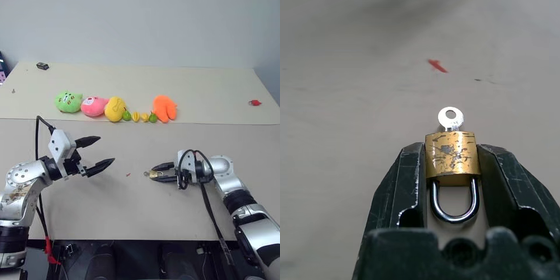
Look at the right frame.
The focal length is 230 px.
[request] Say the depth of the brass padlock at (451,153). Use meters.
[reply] 0.098 meters
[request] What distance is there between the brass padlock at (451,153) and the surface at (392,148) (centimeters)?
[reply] 3.0 centimeters
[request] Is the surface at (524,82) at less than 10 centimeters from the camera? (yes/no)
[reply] No
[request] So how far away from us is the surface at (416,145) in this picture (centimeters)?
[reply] 9.5 centimeters
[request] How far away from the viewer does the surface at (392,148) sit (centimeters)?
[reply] 11.1 centimeters
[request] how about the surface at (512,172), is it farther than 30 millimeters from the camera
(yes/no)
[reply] Yes
